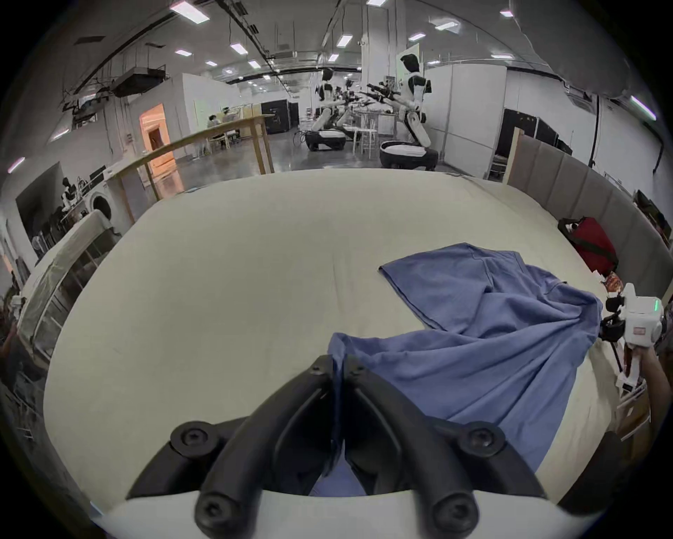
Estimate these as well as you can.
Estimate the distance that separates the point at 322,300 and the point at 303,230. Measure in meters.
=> 0.197 m
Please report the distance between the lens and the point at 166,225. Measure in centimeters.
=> 51.0 cm
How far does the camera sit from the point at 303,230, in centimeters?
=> 42.5 cm
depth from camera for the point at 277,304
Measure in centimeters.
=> 28.2 cm
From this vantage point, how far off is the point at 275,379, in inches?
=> 8.0 in
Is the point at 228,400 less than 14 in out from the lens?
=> Yes
